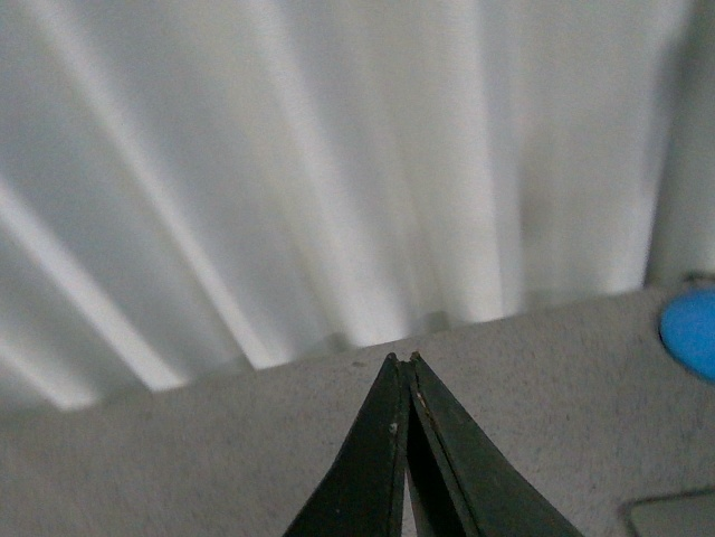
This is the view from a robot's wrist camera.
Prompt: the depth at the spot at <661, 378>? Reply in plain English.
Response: In this image, the depth of the spot at <661, 378> is roughly 419 mm.

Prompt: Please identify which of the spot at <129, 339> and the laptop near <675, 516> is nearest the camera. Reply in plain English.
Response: Of the spot at <129, 339> and the laptop near <675, 516>, nearest the camera position is the laptop near <675, 516>.

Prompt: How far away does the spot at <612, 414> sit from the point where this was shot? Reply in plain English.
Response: The estimated depth of the spot at <612, 414> from the camera is 405 mm.

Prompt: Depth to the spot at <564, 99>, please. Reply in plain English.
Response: The spot at <564, 99> has a depth from the camera of 409 mm.

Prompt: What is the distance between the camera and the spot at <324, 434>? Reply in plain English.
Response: In camera coordinates, the spot at <324, 434> has a depth of 472 mm.

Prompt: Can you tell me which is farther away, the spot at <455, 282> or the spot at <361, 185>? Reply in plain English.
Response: Between the spot at <455, 282> and the spot at <361, 185>, the greater distance from the camera belongs to the spot at <455, 282>.

